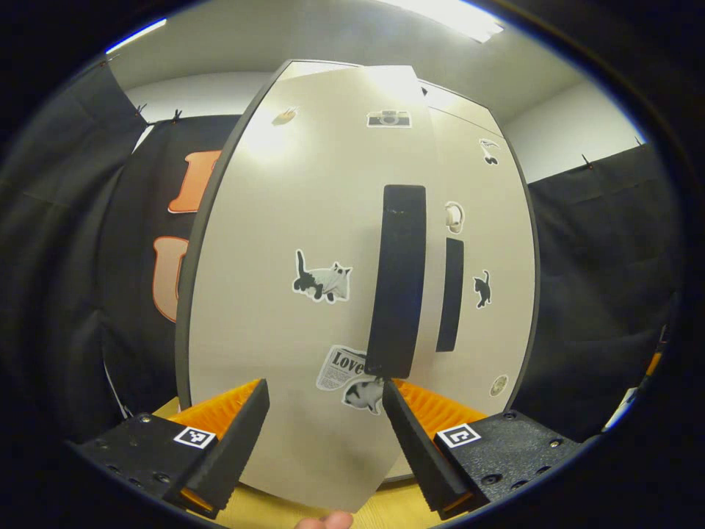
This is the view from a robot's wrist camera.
Could you estimate how far the spot at column 174, row 157 is from the camera? Give it in m. Tell me briefly. That's 0.604 m.
How far does the camera sit from the spot at column 219, row 146? Give it in m. Tell me briefly. It's 0.659 m away.
Say the depth of the spot at column 231, row 103. Give it in m. Tell me briefly. About 0.750 m from the camera.
For this image, is the camera closer to the spot at column 211, row 112 or not, when compared with the spot at column 161, row 366? no
How far is the spot at column 170, row 289 from where the picture was taken? Give it in m. Tell me briefly. Somewhere near 0.531 m.
